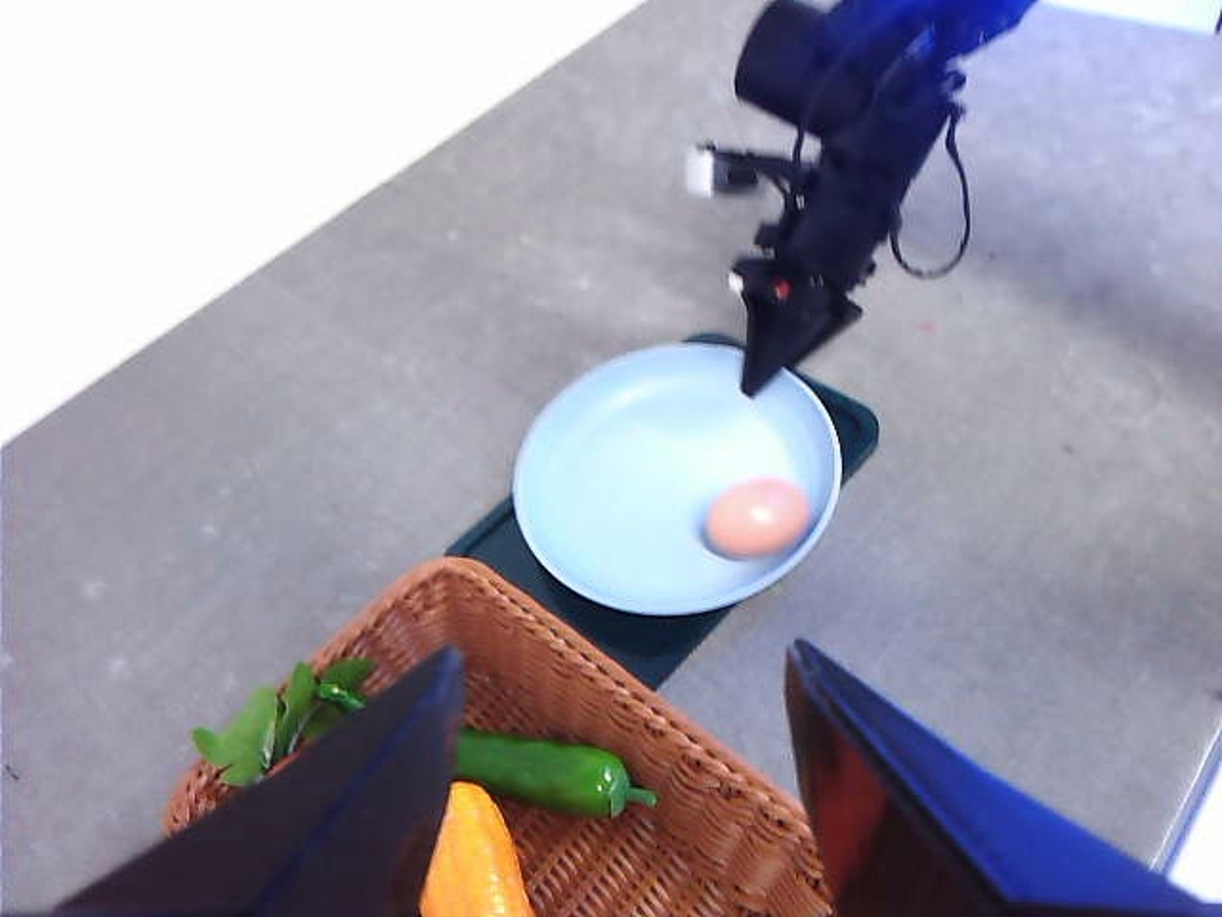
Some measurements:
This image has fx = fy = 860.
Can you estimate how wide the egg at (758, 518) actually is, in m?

Somewhere near 0.064 m.

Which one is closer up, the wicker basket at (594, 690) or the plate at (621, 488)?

The wicker basket, I think.

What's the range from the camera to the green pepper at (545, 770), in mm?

Estimated at 422 mm.

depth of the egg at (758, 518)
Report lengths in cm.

It's roughly 51.4 cm from the lens.

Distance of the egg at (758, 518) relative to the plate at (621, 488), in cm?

approx 10.6 cm

